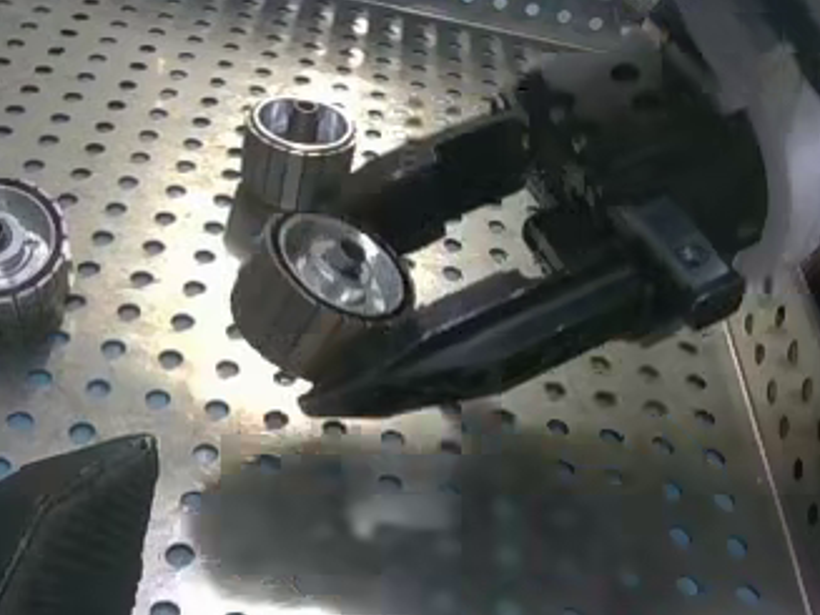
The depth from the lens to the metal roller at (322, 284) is 22.3 cm.
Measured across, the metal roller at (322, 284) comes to 3.9 cm.
